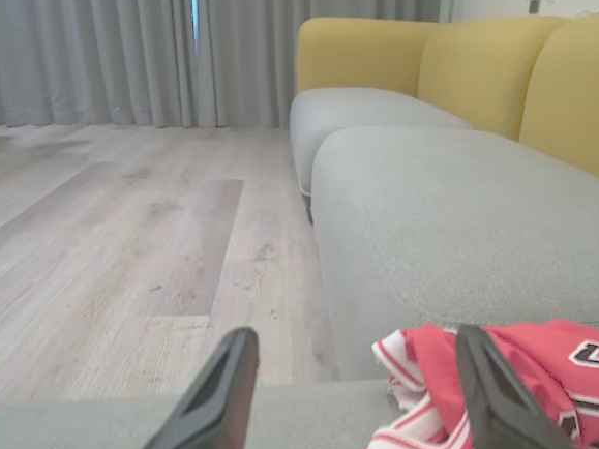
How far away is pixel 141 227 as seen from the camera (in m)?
1.686

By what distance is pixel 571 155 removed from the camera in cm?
120.2

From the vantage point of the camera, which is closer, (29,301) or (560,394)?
(560,394)

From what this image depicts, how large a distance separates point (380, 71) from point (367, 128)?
132.1 centimetres

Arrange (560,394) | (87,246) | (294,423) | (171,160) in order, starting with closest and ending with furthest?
(560,394) < (294,423) < (87,246) < (171,160)

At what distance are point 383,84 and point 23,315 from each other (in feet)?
6.452

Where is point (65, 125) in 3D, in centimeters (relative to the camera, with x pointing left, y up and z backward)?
(143.4, 59.6, -340.2)

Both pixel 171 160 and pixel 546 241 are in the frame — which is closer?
pixel 546 241

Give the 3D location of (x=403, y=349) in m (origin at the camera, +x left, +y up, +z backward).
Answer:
(-0.064, -0.076, -0.298)

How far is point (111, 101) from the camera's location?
11.168 feet

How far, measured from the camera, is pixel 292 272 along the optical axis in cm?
135.0

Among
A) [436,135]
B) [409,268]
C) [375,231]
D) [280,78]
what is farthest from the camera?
[280,78]

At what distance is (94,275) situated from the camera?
133.9cm

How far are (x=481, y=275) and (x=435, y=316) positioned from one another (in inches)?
3.16

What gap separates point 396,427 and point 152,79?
3374mm

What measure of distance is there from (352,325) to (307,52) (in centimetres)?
220.1

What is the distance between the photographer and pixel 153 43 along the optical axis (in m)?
3.303

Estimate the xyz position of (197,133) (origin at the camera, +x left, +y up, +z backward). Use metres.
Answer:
(0.594, 0.522, -3.186)

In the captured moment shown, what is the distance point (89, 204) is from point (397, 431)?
72.49 inches

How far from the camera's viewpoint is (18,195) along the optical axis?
198.7cm

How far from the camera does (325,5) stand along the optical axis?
3273 mm

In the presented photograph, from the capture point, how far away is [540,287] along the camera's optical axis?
51.4 centimetres
